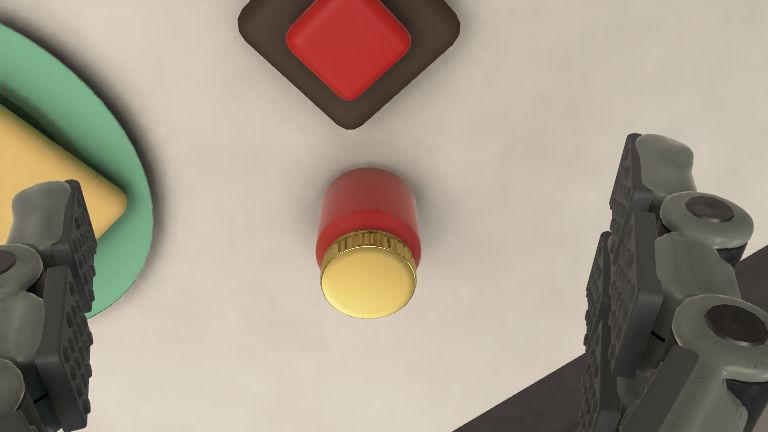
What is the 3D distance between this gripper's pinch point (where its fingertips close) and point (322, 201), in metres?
0.348

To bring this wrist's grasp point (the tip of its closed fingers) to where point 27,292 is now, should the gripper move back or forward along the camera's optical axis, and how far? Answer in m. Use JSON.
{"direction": "back", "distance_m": 0.038}

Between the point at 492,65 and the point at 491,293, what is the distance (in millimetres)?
217

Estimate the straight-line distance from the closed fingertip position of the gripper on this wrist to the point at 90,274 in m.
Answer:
0.057

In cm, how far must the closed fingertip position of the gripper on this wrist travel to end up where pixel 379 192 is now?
31.4

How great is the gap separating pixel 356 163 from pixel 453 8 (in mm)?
138

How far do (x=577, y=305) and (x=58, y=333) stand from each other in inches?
21.18

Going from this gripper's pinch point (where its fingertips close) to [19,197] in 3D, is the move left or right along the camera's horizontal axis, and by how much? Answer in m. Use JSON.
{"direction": "left", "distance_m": 0.068}

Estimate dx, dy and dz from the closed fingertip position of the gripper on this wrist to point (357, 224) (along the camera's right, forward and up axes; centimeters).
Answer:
(-1.1, 28.9, -0.6)

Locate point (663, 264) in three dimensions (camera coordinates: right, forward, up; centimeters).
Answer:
(4.3, 9.6, -0.7)

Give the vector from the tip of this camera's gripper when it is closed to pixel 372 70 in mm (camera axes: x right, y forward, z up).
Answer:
(1, 236, 89)

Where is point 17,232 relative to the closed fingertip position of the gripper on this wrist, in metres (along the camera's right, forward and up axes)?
(-0.064, -0.024, -0.003)

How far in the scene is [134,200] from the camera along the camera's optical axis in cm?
48.7

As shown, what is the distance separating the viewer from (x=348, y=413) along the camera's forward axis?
0.659 m

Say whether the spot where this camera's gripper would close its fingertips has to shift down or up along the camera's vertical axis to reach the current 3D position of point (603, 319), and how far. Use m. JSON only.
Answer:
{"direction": "down", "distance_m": 0.021}

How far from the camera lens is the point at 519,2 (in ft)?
1.397

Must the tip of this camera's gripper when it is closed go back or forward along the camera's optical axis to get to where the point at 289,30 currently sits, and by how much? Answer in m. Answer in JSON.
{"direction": "forward", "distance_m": 0.229}

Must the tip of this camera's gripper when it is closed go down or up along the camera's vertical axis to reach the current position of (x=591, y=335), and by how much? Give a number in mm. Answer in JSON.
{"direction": "down", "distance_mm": 26}

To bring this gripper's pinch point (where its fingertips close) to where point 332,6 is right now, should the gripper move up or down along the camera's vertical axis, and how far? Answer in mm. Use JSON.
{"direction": "up", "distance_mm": 120}

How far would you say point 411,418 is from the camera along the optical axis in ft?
2.184
